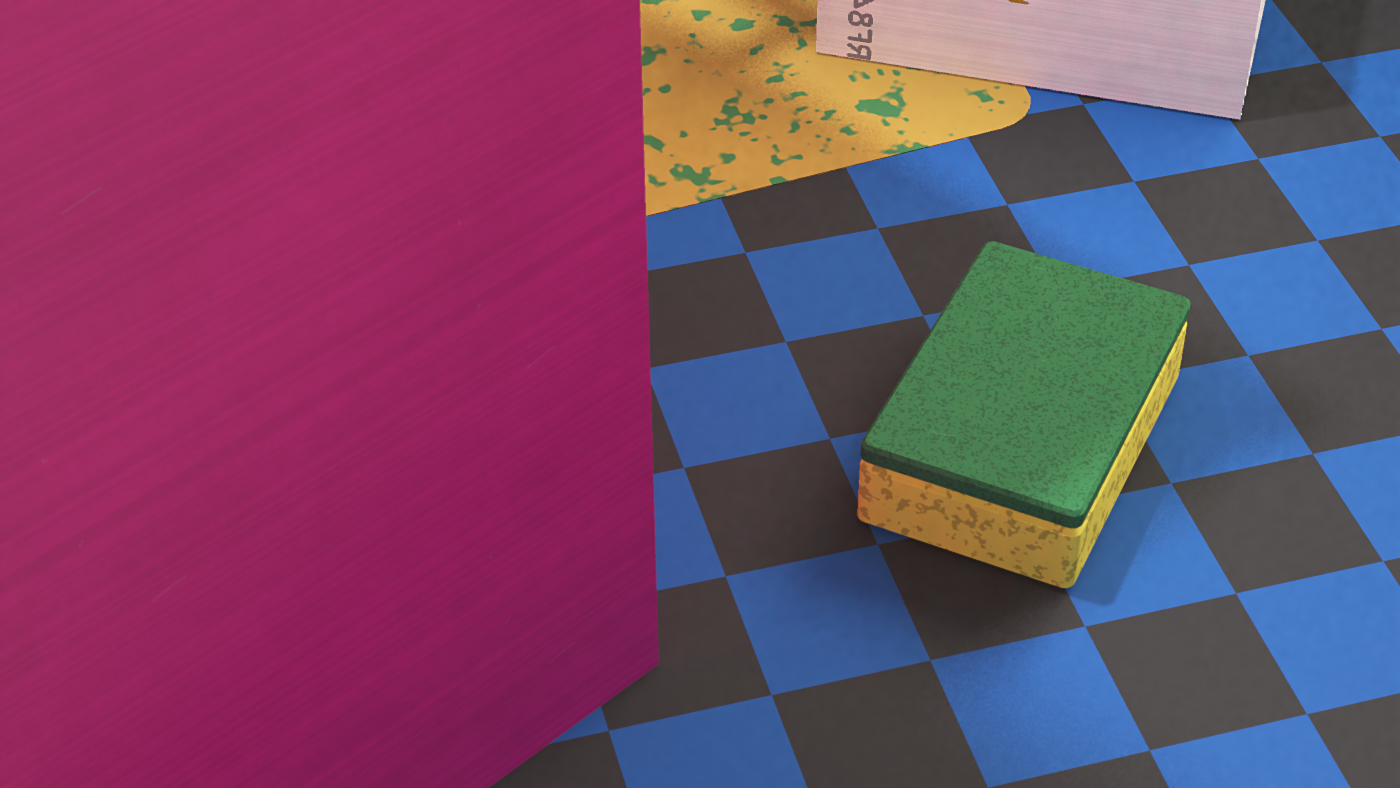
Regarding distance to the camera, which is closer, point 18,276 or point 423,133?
point 18,276

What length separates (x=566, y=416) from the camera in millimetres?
504

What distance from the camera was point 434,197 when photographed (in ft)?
1.448

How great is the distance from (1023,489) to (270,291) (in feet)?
0.735

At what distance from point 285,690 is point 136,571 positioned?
0.058 m

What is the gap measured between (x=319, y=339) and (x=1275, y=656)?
259 mm

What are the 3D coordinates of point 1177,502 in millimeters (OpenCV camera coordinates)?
(120, 27, 620)

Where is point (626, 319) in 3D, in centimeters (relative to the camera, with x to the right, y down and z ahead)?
(-1.5, -1.5, 50.2)

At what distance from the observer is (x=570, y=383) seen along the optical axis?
0.499 meters

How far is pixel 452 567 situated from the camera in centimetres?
50.2

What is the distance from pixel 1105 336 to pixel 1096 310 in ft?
0.033

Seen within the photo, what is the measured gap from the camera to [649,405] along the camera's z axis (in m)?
0.524

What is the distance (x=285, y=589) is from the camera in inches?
18.40

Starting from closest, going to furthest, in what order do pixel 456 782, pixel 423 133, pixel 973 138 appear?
1. pixel 423 133
2. pixel 456 782
3. pixel 973 138

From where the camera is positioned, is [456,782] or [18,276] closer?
[18,276]

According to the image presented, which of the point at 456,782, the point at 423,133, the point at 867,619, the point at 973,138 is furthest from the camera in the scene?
the point at 973,138

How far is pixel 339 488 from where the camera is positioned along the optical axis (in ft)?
1.521

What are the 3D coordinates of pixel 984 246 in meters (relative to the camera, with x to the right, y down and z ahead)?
(0.075, -0.039, 0.651)

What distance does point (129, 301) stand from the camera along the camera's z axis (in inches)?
15.79

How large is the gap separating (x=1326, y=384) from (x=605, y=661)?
216 millimetres

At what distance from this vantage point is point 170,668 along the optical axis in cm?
45.5

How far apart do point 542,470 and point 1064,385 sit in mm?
161

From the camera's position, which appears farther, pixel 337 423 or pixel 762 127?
pixel 762 127
